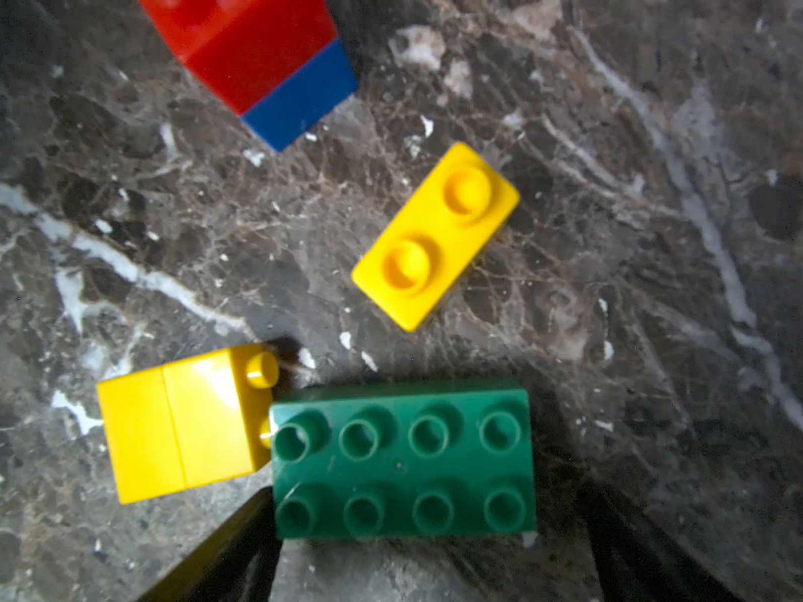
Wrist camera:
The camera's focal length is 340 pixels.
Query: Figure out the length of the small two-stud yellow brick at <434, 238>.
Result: 0.031 meters
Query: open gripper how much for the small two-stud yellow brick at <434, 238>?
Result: 0.016 meters
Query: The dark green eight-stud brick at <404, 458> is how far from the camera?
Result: 0.081 meters
